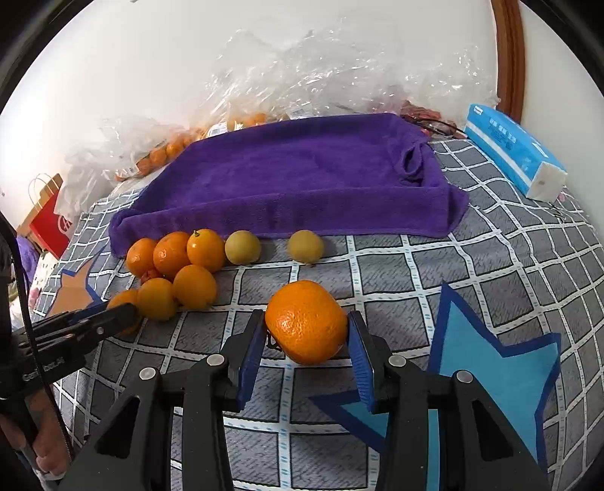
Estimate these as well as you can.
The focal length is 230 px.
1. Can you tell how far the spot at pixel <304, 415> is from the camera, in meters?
In this image, the depth of the spot at pixel <304, 415> is roughly 0.096m.
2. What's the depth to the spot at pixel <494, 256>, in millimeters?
The range from the camera to the spot at pixel <494, 256> is 134mm.
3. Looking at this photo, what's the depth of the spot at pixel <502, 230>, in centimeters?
Looking through the camera, the spot at pixel <502, 230> is about 14.5cm away.
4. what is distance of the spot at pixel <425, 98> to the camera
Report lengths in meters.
Relative to the camera, the spot at pixel <425, 98> sits at a depth of 0.312m.
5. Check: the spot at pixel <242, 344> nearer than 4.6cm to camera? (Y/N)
N
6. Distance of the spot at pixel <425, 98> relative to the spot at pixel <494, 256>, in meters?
Straight-line distance, the spot at pixel <494, 256> to the spot at pixel <425, 98>: 0.350m.
